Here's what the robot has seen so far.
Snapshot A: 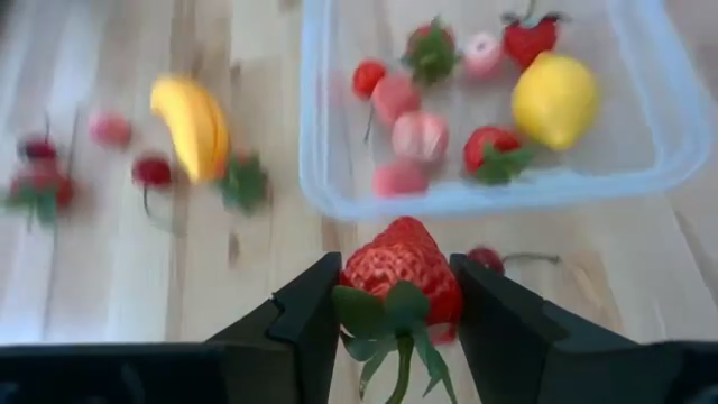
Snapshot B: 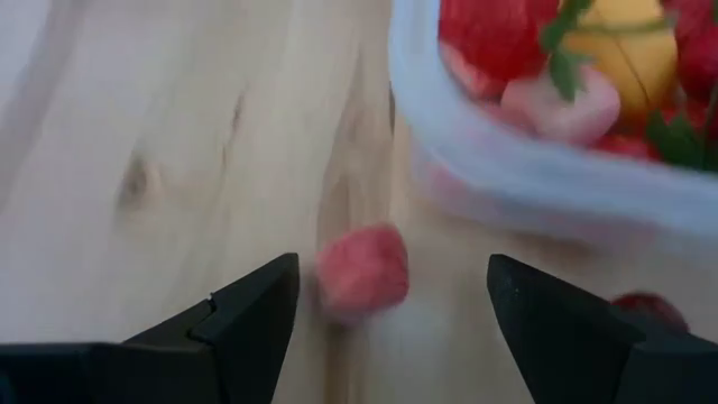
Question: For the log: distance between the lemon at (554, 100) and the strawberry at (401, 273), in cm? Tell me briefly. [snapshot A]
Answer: Approximately 15.4 centimeters.

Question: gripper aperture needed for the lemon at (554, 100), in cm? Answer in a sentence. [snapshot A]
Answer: That'd be about 4.4 centimeters.

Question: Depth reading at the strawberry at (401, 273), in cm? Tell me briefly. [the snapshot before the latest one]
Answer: 8.7 centimeters or so.

